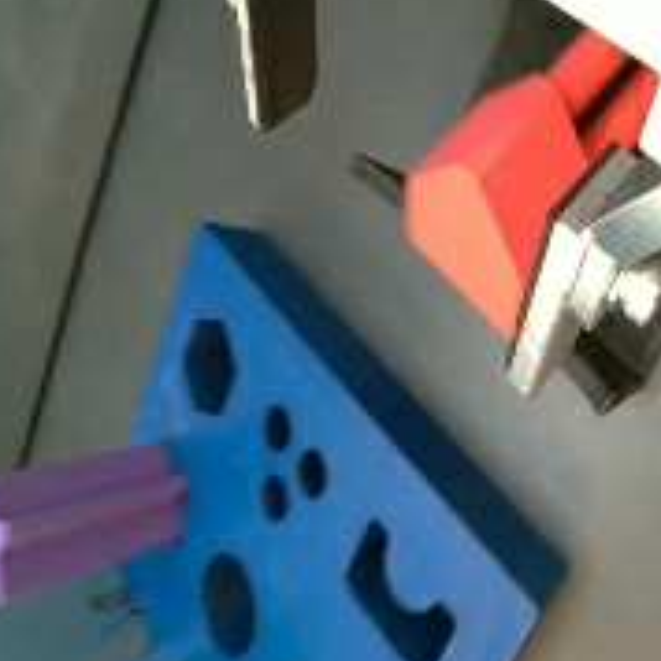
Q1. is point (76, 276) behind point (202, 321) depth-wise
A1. yes

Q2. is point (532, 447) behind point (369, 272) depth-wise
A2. no

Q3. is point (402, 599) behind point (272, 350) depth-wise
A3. no

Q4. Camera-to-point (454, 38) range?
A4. 290 mm

